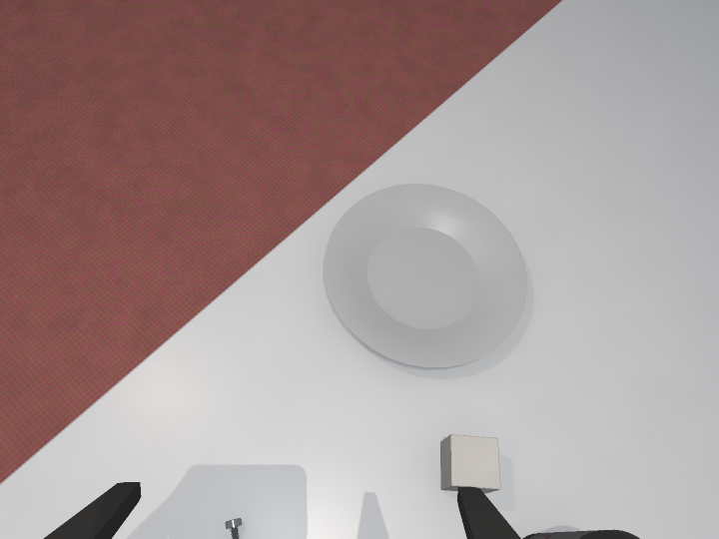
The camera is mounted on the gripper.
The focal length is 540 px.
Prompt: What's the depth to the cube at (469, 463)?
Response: About 39.0cm from the camera.

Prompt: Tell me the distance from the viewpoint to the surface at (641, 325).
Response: Its depth is about 49.2cm.

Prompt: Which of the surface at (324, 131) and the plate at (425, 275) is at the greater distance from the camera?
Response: The surface at (324, 131) is the more distant one.

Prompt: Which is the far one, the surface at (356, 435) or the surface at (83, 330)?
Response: Farther: the surface at (83, 330)

